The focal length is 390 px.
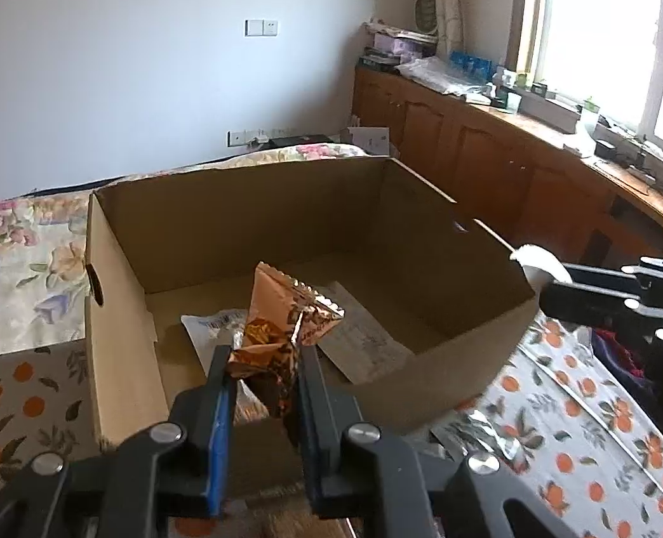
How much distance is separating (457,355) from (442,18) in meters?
2.093

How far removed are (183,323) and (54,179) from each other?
179.6 cm

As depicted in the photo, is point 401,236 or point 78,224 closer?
point 401,236

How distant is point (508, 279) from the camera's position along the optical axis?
30.0cm

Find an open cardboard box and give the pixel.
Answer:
(119,282)

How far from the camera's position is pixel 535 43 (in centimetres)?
153.6

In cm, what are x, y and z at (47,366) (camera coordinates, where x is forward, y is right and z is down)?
(26.9, -24.5, 9.0)

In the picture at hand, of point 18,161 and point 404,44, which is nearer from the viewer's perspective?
point 18,161

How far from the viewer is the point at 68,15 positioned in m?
1.142

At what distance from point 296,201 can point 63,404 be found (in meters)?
0.288

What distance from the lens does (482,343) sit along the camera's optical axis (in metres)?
0.235

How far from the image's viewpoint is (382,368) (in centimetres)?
32.7

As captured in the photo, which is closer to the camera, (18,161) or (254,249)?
(254,249)

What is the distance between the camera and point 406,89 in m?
1.790

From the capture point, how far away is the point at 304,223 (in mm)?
405

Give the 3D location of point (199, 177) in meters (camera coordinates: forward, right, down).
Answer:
(0.319, -0.114, -0.080)

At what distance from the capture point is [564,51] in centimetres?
146.0

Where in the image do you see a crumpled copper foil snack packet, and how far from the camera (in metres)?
(281, 325), 0.118 metres

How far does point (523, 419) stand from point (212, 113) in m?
1.931
